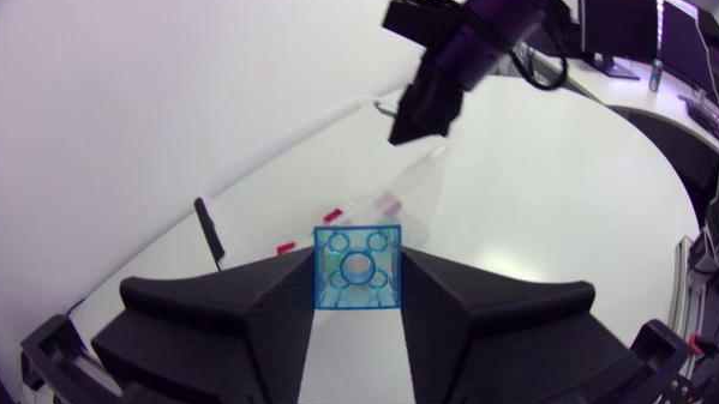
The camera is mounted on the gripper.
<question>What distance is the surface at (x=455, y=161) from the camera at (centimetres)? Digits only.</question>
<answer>51.3</answer>
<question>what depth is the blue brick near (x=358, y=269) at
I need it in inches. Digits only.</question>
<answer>4.0</answer>
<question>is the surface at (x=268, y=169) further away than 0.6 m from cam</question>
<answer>nope</answer>
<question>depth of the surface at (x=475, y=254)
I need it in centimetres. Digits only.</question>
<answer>36.4</answer>
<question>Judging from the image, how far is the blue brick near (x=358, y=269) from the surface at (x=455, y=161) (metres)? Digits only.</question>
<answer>0.466</answer>
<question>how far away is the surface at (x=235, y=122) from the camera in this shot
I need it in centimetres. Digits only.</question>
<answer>53.6</answer>
